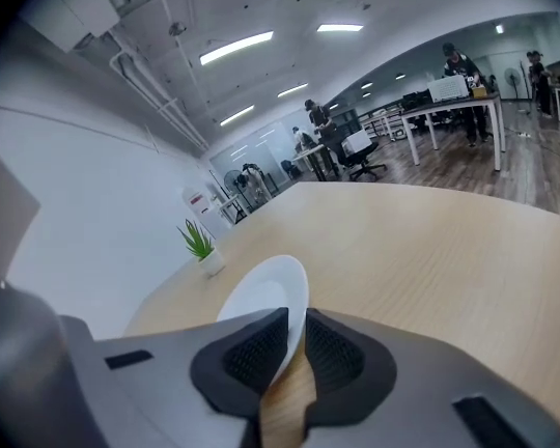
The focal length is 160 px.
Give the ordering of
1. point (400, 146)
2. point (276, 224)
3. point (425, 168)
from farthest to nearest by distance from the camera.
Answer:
point (400, 146) > point (425, 168) > point (276, 224)

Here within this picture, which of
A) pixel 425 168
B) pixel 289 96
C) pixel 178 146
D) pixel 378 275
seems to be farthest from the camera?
pixel 289 96

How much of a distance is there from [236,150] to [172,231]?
4268mm

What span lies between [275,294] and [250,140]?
5561 millimetres

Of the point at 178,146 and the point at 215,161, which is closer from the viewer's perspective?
the point at 178,146

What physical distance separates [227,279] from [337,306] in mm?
230

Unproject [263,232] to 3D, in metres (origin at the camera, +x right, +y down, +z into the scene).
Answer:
(-0.040, 0.022, 0.389)

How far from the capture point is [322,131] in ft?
7.919

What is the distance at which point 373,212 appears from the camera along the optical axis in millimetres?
205

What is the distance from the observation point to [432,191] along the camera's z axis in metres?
0.158

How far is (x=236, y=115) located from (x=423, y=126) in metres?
5.334

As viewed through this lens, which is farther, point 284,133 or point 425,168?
point 284,133

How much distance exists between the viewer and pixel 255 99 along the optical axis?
4454mm

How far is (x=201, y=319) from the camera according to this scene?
223 mm

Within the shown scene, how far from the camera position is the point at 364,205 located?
0.765 ft

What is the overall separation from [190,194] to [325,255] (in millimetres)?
2524

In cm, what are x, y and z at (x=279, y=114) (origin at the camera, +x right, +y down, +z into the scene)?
(-9.1, -362.0, 466.9)

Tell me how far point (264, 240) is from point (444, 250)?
31.1 centimetres

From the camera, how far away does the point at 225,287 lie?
27.0cm

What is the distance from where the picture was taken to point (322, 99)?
4.386m

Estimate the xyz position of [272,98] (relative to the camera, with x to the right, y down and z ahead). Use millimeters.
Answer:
(-353, -4161, 4472)

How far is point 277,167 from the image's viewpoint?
5.160 meters

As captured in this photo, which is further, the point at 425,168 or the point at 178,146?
the point at 178,146
